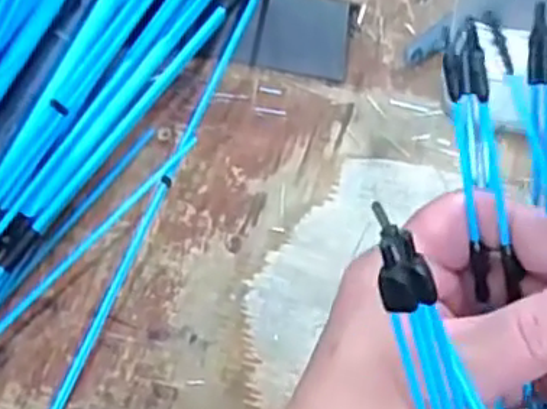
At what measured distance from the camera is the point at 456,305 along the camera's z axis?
0.786 ft

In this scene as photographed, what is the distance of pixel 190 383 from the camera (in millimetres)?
339

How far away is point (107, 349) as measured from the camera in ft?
1.158

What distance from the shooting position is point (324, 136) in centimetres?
39.6

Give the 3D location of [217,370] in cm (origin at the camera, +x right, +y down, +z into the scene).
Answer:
(-2.3, 7.1, 34.1)

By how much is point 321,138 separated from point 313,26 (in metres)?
0.057

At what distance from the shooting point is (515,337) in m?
0.209

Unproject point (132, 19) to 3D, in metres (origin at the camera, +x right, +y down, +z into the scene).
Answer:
(-0.062, -0.082, 0.390)

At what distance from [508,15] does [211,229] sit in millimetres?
185

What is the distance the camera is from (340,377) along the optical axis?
0.218m

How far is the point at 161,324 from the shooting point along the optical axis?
0.355m

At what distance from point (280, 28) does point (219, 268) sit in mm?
128

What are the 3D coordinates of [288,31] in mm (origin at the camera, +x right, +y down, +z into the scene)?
(9, -84, 416)

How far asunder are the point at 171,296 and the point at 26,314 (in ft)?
0.206

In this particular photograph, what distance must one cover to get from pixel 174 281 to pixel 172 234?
0.024 metres

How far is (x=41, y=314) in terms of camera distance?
365mm

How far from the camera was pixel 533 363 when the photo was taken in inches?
8.16
